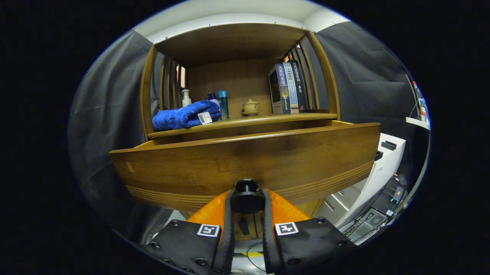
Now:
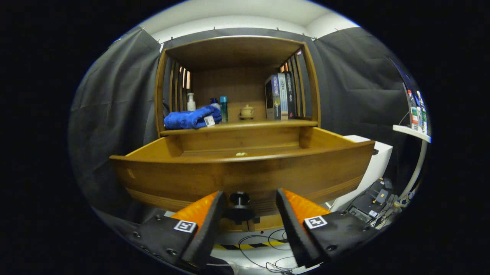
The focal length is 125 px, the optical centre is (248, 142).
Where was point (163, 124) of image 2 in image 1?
[152, 125]
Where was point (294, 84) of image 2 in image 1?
[303, 74]
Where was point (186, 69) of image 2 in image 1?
[179, 65]
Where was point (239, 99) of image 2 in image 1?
[241, 94]
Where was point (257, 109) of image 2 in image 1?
[262, 103]
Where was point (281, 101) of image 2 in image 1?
[290, 92]
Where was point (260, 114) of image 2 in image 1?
[266, 109]
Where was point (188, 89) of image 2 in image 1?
[183, 86]
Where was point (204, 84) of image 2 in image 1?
[201, 80]
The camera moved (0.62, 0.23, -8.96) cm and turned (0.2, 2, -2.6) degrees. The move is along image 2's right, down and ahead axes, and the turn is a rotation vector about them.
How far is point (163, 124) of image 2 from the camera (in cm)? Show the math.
Match in image 1: (152, 125)
Lens distortion: too large to triangulate
Estimated depth: about 37.8 cm
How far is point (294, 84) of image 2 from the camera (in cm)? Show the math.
Match in image 1: (303, 74)
Lens distortion: too large to triangulate
Estimated depth: about 50.0 cm
